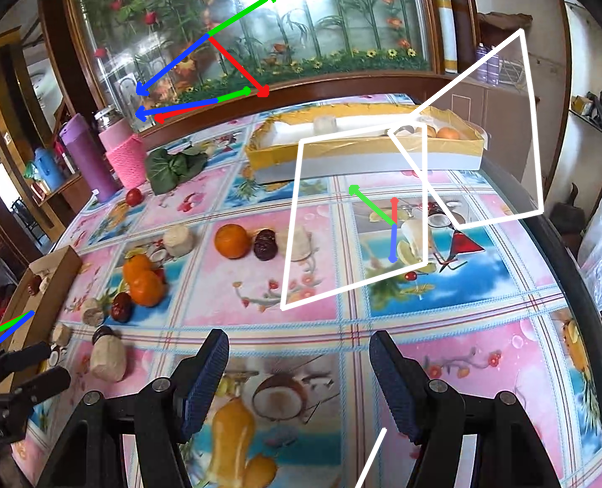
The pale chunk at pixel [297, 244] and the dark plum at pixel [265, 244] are 2.9cm apart.
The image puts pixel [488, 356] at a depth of 12.0cm.
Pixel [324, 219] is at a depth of 24.2cm.
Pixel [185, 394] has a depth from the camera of 6.4cm.
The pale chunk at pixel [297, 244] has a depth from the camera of 20.2cm.
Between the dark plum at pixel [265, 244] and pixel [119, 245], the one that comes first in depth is the dark plum at pixel [265, 244].
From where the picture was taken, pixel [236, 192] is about 31.5cm away.
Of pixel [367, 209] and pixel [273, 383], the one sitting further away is pixel [367, 209].
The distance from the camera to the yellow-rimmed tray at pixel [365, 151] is 26.4cm.
